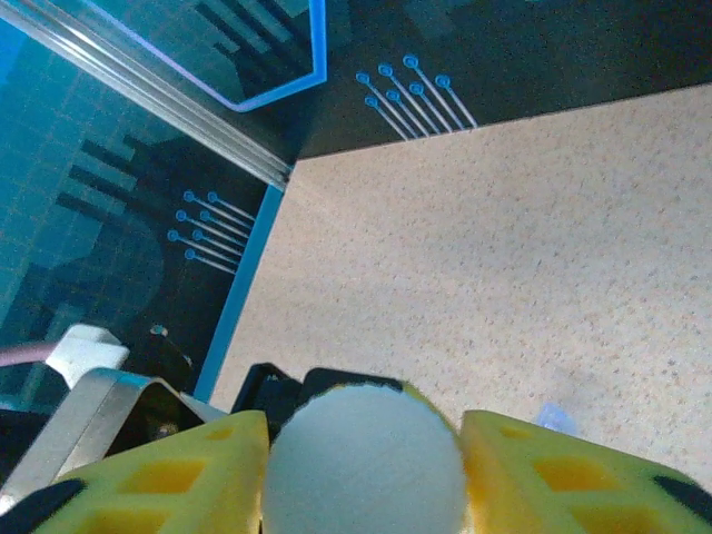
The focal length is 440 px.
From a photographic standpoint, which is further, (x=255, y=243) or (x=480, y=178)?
(x=255, y=243)

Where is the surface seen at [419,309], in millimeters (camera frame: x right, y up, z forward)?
(72, -44, 502)

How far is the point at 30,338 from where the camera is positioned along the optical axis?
23.38 inches

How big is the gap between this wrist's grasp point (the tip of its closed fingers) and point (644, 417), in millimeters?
330

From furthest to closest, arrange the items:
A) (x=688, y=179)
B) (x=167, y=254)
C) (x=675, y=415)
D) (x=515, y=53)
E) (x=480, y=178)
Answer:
1. (x=167, y=254)
2. (x=480, y=178)
3. (x=515, y=53)
4. (x=688, y=179)
5. (x=675, y=415)

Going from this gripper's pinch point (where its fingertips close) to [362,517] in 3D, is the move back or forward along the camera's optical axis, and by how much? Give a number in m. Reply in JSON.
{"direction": "back", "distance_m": 0.017}

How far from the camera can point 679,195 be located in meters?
0.37

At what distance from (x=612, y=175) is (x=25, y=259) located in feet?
2.36

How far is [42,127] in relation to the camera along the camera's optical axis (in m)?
0.59

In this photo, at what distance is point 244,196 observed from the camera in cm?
82.1

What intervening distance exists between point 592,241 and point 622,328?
0.283 feet

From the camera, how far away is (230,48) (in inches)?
21.69

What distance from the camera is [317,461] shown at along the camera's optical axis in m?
0.08

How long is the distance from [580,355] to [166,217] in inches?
25.00

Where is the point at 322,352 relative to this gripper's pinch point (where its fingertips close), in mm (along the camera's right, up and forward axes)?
(-49, -73, 487)

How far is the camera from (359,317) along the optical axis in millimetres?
559

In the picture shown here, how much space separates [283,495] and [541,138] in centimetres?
49.1

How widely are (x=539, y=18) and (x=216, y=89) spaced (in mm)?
470

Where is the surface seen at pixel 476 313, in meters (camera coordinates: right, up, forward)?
(0.124, -0.043, 0.453)

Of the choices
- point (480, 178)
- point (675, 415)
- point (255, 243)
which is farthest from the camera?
point (255, 243)

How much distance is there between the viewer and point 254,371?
19.0 centimetres

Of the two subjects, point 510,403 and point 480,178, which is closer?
point 510,403

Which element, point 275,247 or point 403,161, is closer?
point 403,161

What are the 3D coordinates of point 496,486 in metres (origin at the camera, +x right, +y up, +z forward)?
(0.023, -0.036, 0.072)

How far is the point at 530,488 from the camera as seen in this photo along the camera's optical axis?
61 millimetres

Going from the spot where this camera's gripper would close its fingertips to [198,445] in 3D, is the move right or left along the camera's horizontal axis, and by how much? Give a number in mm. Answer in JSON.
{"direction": "left", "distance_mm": 29}

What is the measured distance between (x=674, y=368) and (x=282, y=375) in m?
0.31
